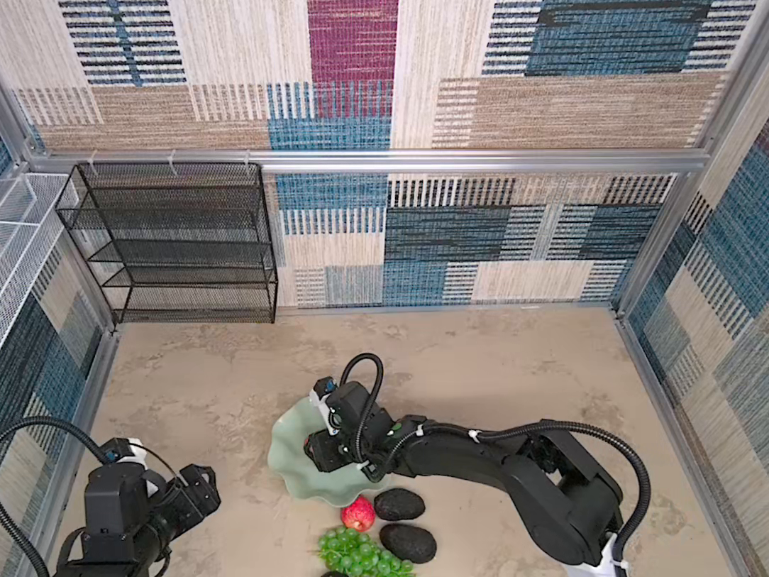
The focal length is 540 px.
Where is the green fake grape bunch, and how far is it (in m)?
(344, 548), 0.860 m
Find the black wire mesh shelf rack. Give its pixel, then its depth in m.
(174, 241), 1.127 m
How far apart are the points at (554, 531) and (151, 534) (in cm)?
43.7
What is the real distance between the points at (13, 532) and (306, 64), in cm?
76.5
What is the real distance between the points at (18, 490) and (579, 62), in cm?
116.7
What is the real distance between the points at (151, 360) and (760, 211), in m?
1.14
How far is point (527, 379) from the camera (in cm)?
111.8
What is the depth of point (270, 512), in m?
0.94
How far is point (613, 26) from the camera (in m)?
0.82
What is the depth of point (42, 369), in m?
1.02
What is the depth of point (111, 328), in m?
1.25
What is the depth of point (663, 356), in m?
1.14
